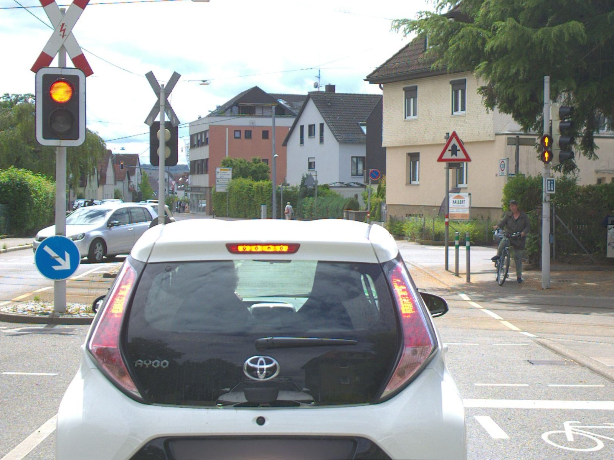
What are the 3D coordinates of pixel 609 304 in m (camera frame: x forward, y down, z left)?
(22.88, 1.28, -5.28)

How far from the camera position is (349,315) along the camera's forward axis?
5207 mm

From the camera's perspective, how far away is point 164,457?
491cm

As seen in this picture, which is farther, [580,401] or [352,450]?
[580,401]

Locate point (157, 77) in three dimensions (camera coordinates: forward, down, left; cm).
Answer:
(2977, -343, 338)

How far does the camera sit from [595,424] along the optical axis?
31.8 ft

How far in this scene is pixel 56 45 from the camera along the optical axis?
55.3 feet

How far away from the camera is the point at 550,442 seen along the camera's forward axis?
886cm

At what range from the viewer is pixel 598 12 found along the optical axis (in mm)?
25635

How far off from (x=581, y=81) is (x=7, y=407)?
59.5ft

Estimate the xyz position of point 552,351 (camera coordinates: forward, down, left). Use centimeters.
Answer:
(1541, 142, -288)

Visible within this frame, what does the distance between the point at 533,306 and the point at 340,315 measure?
17763 millimetres

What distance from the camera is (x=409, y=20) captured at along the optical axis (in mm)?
27979

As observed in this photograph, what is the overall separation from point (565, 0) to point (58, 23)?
461 inches

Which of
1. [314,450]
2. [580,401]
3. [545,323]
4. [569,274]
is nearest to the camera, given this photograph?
[314,450]

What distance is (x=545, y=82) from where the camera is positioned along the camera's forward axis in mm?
29051

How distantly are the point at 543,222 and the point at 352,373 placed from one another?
2167 cm

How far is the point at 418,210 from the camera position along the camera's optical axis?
5691 cm

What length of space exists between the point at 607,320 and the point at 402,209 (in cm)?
3822

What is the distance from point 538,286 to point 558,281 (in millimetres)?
903

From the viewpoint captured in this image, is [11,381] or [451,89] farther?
[451,89]

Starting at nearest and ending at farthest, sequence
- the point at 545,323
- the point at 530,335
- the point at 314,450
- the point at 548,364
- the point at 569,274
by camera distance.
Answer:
the point at 314,450, the point at 548,364, the point at 530,335, the point at 545,323, the point at 569,274

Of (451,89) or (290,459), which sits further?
(451,89)
